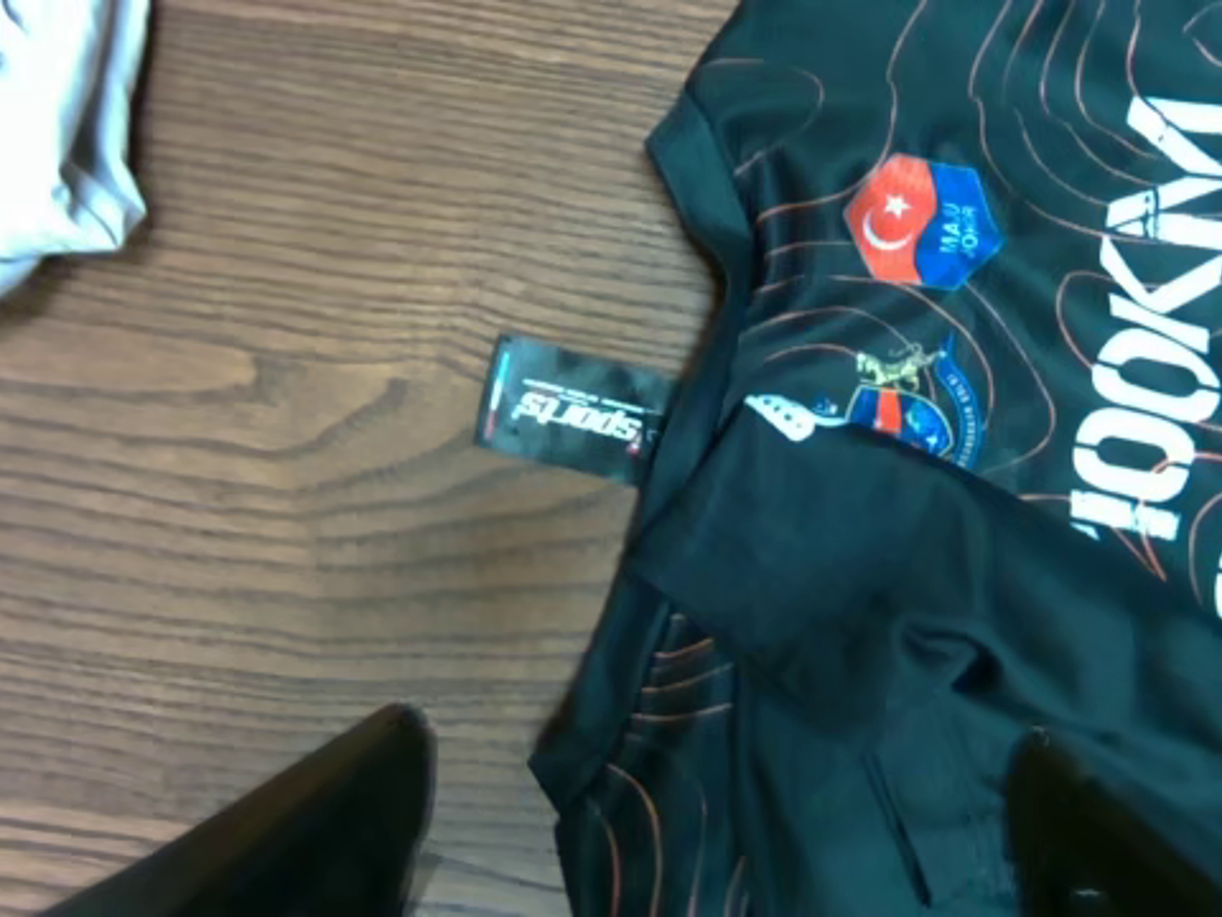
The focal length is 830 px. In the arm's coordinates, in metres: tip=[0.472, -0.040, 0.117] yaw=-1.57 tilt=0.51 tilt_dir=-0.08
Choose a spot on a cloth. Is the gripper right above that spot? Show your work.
Cloth: at (24, 64)
Where the gripper would land: (702, 614)
Error right in the image ≈ -0.157 m
Error up in the image ≈ 0.128 m
Image right, in the arm's axes = (cos(yaw), sin(yaw)) = (cos(-1.57), sin(-1.57)) = (0.001, -1.000)
Image up, in the arm's axes = (-sin(yaw), cos(yaw)) = (1.000, 0.001)
Move = error right × image right + error up × image up = -0.157 × (0.001, -1.000) + 0.128 × (1.000, 0.001) = (0.128, 0.157) m
New position = tip + move = (0.472, -0.040) + (0.128, 0.157) = (0.600, 0.117) m
Distance to move = √(0.128² + 0.157²) = 0.203 m
Lined up (within 0.02 m)? 0.203 ≥ 0.02, so no
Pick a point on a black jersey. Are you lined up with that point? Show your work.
Black jersey: at (1116, 238)
Where the gripper would land: (702, 614)
Error right in the image ≈ 0.109 m
Error up in the image ≈ 0.100 m
Image right, in the arm's axes = (cos(yaw), sin(yaw)) = (cos(-1.57), sin(-1.57)) = (0.001, -1.000)
Image up, in the arm's axes = (-sin(yaw), cos(yaw)) = (1.000, 0.001)
Move = error right × image right + error up × image up = 0.109 × (0.001, -1.000) + 0.100 × (1.000, 0.001) = (0.100, -0.109) m
New position = tip + move = (0.472, -0.040) + (0.100, -0.109) = (0.572, -0.149) m
Distance to move = √(0.100² + (-0.109)²) = 0.148 m
Lined up (within 0.02 m)? 0.148 ≥ 0.02, so no
